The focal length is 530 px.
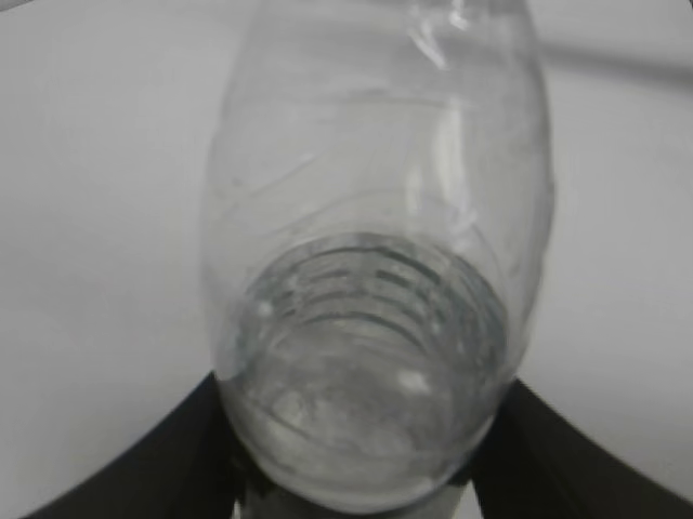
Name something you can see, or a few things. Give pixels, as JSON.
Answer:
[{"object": "bottle", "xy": [374, 270]}]

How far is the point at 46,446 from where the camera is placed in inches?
6.00

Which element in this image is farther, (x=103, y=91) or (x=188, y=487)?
(x=103, y=91)

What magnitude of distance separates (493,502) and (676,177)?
28.5cm

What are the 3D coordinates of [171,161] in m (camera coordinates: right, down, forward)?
(-0.088, -0.041, 0.263)

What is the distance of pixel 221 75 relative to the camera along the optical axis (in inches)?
13.11

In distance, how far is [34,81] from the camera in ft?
0.976

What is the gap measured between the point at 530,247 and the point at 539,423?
0.164m

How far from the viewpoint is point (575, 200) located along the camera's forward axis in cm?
27.3

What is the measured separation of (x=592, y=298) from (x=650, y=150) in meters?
0.148

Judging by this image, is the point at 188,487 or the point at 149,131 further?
the point at 149,131

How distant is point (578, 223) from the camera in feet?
0.852

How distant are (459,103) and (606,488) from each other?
28.3 centimetres

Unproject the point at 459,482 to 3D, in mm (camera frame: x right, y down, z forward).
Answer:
(22, 47, 105)

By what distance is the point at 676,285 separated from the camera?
0.780ft

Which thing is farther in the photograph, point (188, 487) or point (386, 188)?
point (386, 188)

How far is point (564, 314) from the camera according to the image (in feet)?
0.695

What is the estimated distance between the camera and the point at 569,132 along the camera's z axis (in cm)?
32.3
